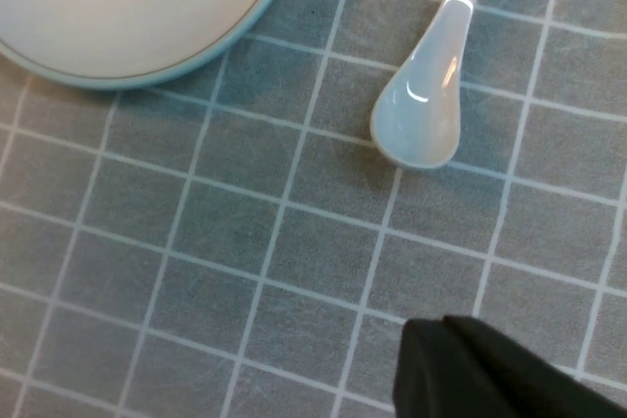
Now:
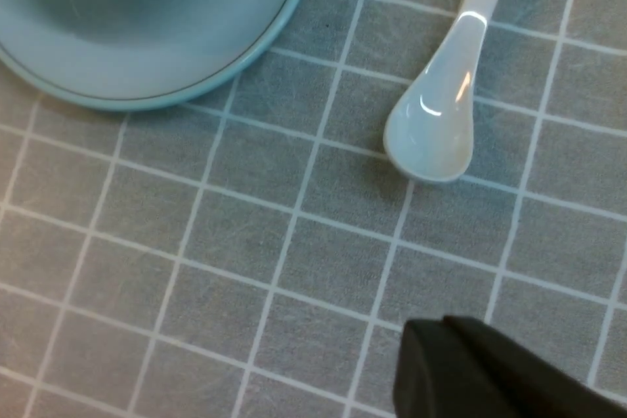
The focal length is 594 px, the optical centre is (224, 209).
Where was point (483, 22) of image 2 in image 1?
[469, 6]
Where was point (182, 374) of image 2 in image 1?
[173, 367]
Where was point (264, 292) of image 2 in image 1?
[253, 283]
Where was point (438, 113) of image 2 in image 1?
[425, 99]
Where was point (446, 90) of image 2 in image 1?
[432, 75]
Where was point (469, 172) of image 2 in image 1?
[456, 158]
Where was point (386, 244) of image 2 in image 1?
[374, 233]
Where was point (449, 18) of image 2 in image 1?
[435, 3]
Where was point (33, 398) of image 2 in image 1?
[23, 395]
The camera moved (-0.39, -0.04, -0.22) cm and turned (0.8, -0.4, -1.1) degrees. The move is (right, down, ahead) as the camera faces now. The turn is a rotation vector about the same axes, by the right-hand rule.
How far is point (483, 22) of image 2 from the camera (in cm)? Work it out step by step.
Match in image 1: (469, 6)
Lens distortion: small
Corrected for the turn = (469, 6) rotated by (-0.8, 0.4, 1.1) degrees = (476, 19)
Disparity in x = 476 − 483 = -7 px, too small to triangulate
Depth ≈ 28.9 cm
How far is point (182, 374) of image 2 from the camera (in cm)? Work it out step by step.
Match in image 1: (173, 367)
Lens distortion: small
Corrected for the turn = (173, 367) rotated by (-0.8, 0.4, 1.1) degrees = (174, 375)
Disparity in x = 174 − 182 = -8 px, too small to triangulate
Depth ≈ 28.9 cm
